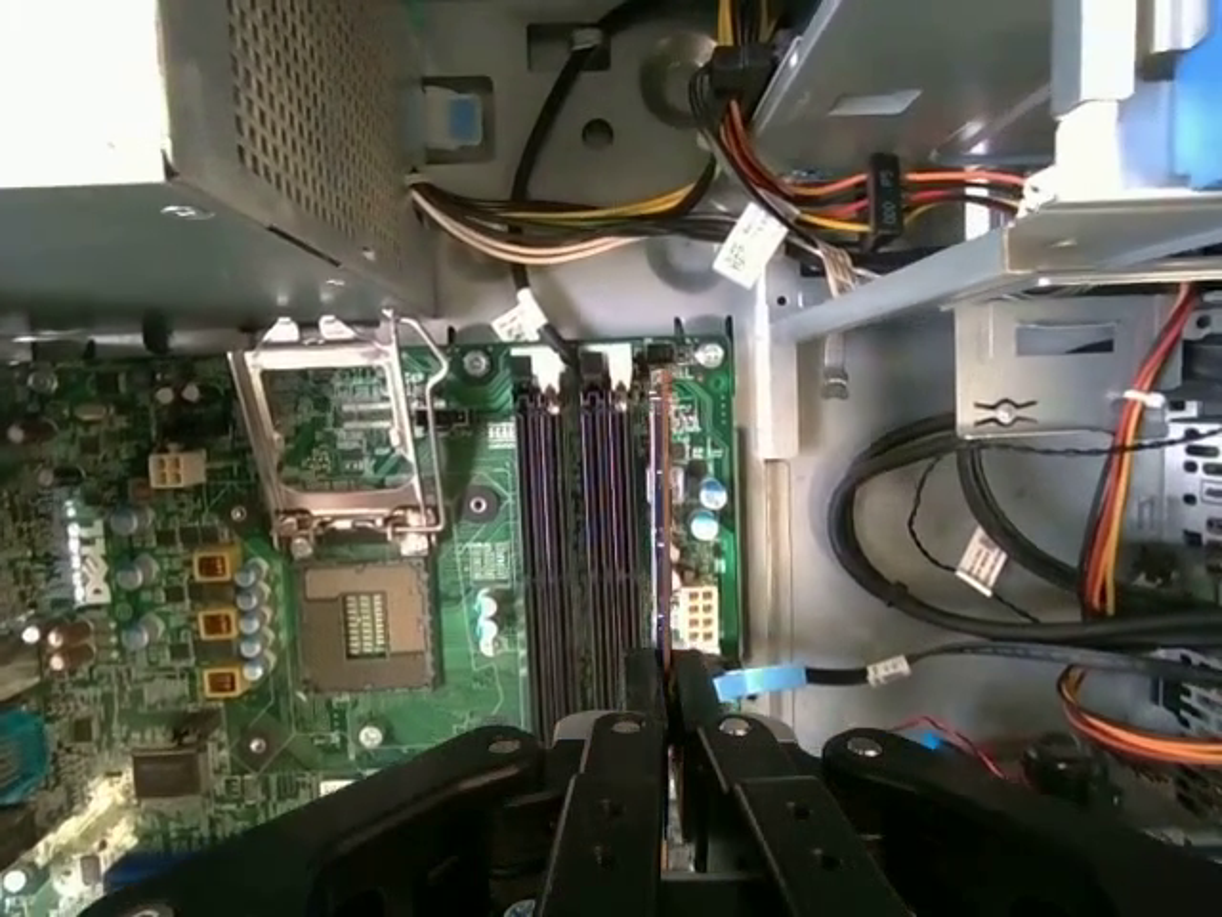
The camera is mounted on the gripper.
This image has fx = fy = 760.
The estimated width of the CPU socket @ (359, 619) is 4 centimetres.
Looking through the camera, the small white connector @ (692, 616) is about 23 centimetres away.
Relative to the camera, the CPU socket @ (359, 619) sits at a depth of 24 centimetres.
